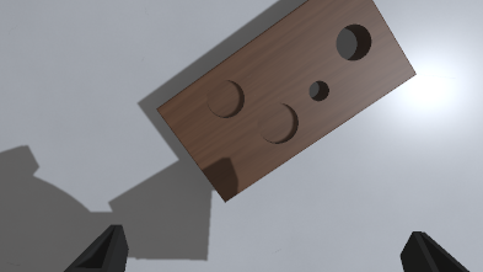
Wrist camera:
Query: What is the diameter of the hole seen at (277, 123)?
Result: Around 1.9 cm
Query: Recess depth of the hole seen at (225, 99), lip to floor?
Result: Around 0.4 cm
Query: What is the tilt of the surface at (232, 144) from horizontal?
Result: Around 0°
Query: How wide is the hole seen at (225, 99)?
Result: Around 1.7 cm
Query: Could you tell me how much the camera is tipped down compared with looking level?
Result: Around 80°
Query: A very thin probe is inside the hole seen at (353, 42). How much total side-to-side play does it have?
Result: Around 1.5 cm
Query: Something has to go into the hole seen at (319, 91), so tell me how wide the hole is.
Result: Around 0.9 cm
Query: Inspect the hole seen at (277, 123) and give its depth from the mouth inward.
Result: Around 0.3 cm
